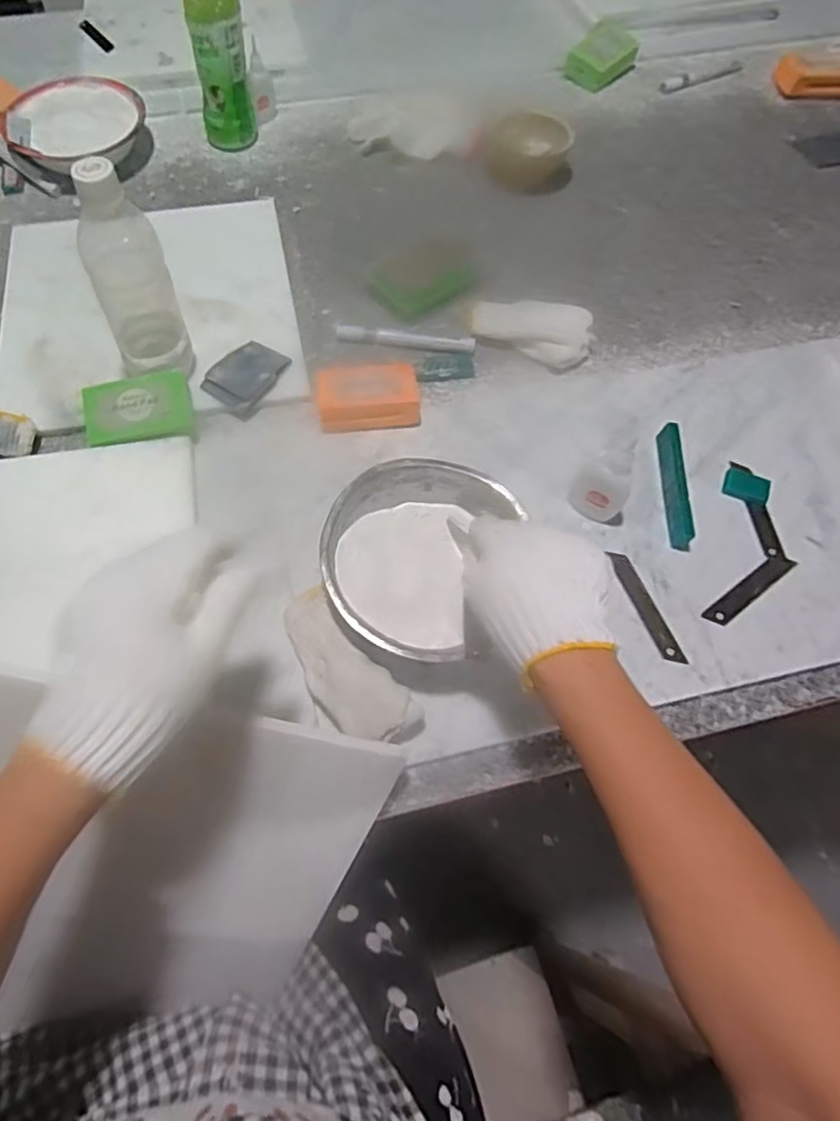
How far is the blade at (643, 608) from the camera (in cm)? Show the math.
Edges: (613, 552), (677, 663)
Actual size across the view ≈ 10.4 cm
Apparent size = √((677 - 613)² + (663 - 552)²) = 128 px
Focal length ≈ 630 px
Depth = focal length · actual size / apparent size = 630 · 10.4 / 128 = 51.2 cm
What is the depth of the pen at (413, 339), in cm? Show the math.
Edges: (334, 332), (476, 347)
Actual size across the view ≈ 14.8 cm
Apparent size = √((476 - 334)² + (347 - 332)²) = 143 px
Depth = focal length · actual size / apparent size = 630 · 14.8 / 143 = 65.2 cm
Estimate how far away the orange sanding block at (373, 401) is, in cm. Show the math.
Edges: (314, 401), (420, 393)
Actual size across the view ≈ 10.0 cm
Apparent size = √((420 - 314)² + (401 - 393)²) = 106 px
Depth = focal length · actual size / apparent size = 630 · 10.0 / 106 = 59.4 cm
